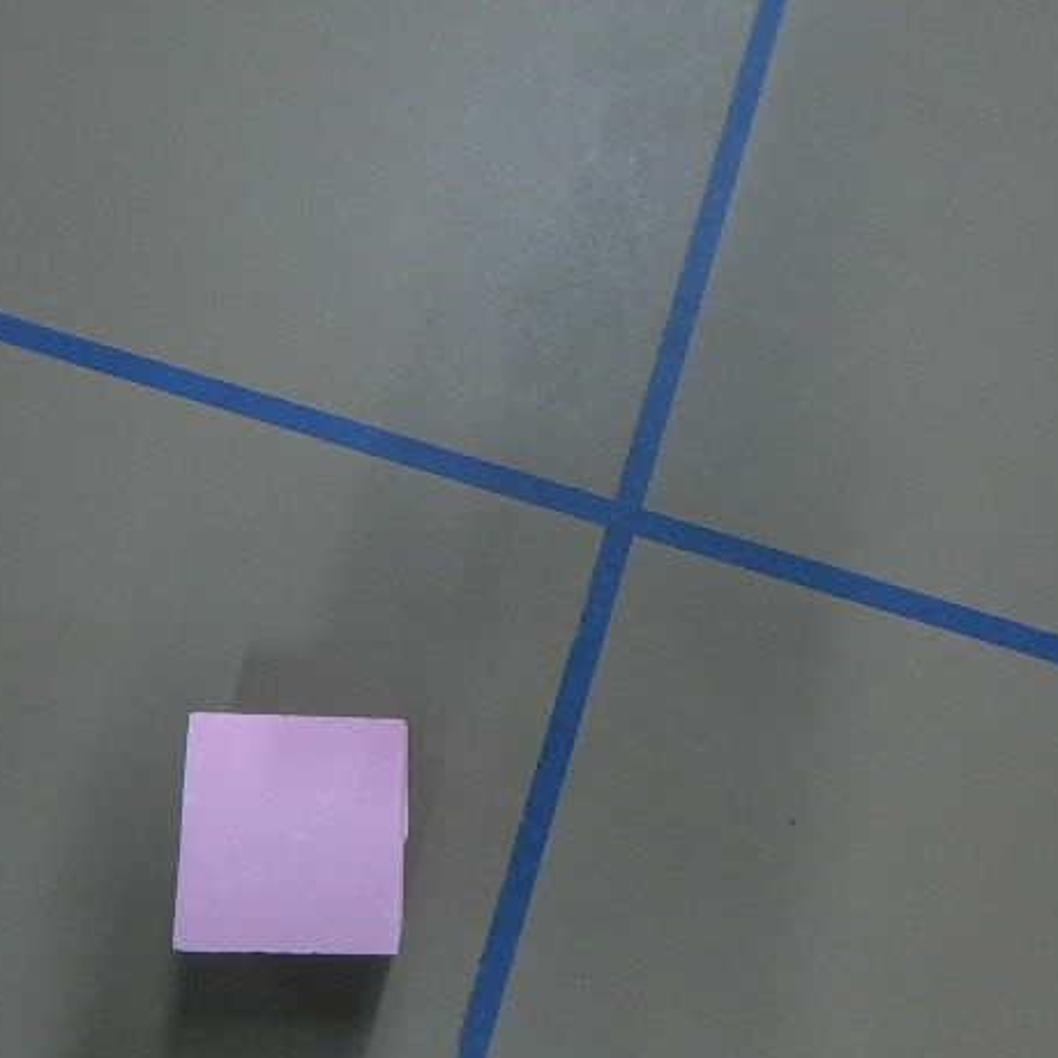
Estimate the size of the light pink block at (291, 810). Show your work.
Real size ≈ 6.2 cm
Opposite edges: (288, 953), (294, 718)
Size in pixels = √((294 - 288)² + (953 - 718)²) = 235 px
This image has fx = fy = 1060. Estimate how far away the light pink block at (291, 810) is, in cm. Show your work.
Distance from the camera = focal length · real size / size in pixels = 1060 · 6.2 / 235 = 28.0 cm
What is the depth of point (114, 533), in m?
0.369
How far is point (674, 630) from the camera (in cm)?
37.0
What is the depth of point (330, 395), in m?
0.382
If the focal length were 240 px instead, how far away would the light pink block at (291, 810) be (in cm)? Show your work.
Distance from the camera = focal length · real size / size in pixels = 240 · 6.2 / 235 = 6.3 cm
